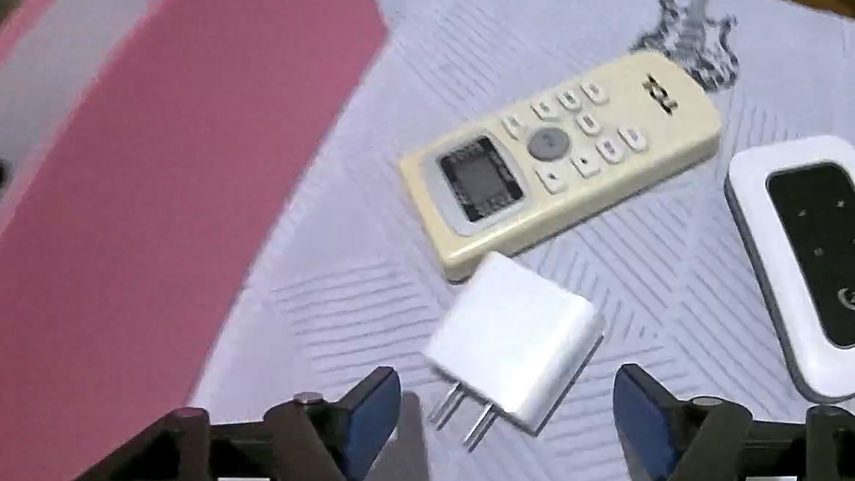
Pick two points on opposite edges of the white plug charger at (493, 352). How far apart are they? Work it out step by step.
Physical span ≈ 4.4 cm
Endpoints: (442, 317), (563, 399)
Span in the image = √((563 - 442)² + (399 - 317)²) = 146 px
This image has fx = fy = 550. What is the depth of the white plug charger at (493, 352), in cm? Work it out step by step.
Depth = focal length × physical span / span in the image = 550 × 4.4 / 146 = 16.6 cm
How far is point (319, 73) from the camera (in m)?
0.223
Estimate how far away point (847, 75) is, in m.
0.211
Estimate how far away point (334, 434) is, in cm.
9.8
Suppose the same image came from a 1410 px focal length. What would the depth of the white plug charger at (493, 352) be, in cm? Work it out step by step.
Depth = focal length × physical span / span in the image = 1410 × 4.4 / 146 = 42.5 cm
